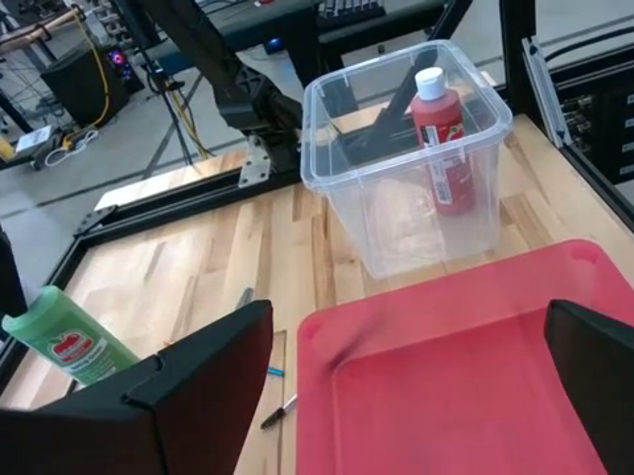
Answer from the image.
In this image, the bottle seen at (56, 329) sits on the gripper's left.
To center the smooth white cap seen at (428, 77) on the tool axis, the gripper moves 43 mm right and 64 mm up.
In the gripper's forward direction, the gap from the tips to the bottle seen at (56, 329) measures 223 mm.
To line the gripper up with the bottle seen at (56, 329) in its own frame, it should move 286 mm left and 142 mm down.
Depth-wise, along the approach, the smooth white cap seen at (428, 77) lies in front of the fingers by 348 mm.
